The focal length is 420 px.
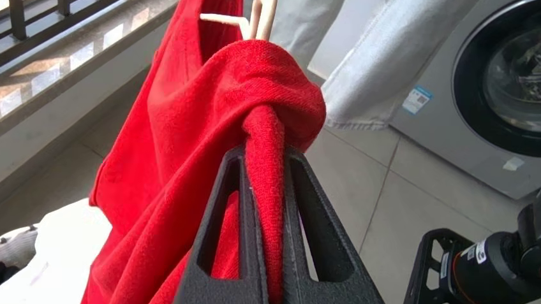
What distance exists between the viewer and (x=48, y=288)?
0.544 m

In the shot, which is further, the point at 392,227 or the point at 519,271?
the point at 392,227

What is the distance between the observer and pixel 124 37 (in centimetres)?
104.1

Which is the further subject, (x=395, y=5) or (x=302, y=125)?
(x=395, y=5)

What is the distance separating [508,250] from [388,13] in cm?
43.6

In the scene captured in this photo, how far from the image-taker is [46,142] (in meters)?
0.968

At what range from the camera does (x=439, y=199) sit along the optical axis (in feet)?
4.900

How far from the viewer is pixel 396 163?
153.6 cm

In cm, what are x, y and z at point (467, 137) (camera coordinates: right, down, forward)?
(66.8, -4.5, 149.3)

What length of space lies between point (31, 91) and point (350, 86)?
647mm

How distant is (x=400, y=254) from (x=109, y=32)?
104.1cm

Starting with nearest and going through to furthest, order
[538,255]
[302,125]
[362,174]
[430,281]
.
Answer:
1. [302,125]
2. [538,255]
3. [430,281]
4. [362,174]

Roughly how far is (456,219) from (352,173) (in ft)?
1.279

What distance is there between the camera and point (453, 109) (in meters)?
1.450

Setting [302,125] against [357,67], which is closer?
[302,125]

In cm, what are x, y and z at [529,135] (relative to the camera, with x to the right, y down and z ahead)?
(80.3, -4.9, 138.0)

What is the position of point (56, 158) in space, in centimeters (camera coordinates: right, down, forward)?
(-57.3, 1.7, 105.2)

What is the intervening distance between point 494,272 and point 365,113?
1.372 ft

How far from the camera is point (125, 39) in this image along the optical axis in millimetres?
1045

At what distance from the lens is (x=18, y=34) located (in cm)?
81.5

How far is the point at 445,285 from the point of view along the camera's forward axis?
554 millimetres

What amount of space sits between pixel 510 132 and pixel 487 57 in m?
0.251

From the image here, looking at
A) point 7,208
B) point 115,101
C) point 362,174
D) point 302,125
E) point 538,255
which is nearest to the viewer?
point 302,125
